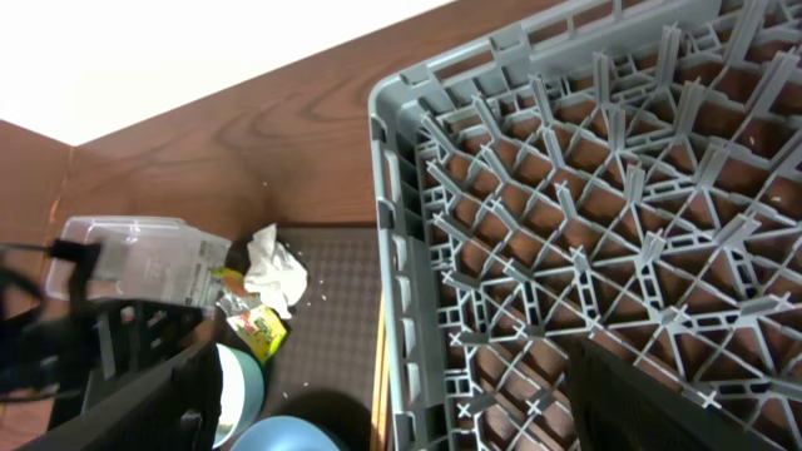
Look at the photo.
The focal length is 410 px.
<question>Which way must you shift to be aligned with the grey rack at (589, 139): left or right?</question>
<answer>Right.</answer>
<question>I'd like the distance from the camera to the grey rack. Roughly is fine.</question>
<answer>400 millimetres.</answer>
